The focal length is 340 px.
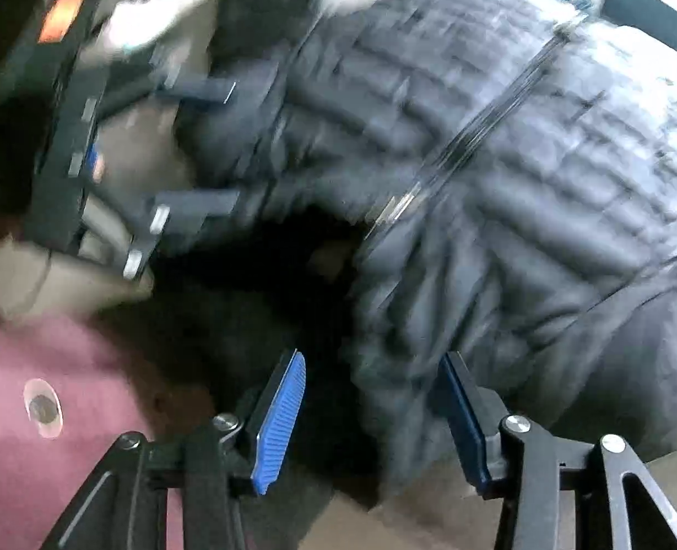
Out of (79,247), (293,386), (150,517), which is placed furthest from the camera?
(79,247)

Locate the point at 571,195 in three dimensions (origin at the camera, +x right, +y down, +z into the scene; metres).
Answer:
(0.127, -0.044, 0.152)

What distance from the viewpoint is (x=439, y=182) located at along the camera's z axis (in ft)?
0.589

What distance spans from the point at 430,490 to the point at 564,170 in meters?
0.199

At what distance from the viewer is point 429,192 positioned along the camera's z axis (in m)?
0.178

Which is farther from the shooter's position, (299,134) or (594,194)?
(299,134)

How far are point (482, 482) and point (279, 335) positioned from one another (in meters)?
0.150

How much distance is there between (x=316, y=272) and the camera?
209 millimetres

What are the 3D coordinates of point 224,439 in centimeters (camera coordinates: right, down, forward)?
(-2.8, 3.9, 7.1)

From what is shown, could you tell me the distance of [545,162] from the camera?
164 millimetres

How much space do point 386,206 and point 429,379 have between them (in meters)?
0.092

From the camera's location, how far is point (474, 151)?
0.592 feet

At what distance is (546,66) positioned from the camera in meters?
0.211

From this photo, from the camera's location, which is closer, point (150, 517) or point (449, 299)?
point (150, 517)

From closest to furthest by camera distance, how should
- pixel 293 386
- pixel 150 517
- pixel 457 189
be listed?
pixel 150 517
pixel 293 386
pixel 457 189

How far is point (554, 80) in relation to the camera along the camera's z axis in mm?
202

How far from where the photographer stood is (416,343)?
0.505 feet

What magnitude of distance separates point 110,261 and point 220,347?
0.082m

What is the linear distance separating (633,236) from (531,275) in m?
0.072

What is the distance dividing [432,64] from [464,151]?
10.0 centimetres

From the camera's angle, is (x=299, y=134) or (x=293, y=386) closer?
(x=293, y=386)

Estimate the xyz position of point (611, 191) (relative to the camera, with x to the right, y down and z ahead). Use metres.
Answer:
(0.158, -0.049, 0.148)

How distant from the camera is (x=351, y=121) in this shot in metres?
0.206
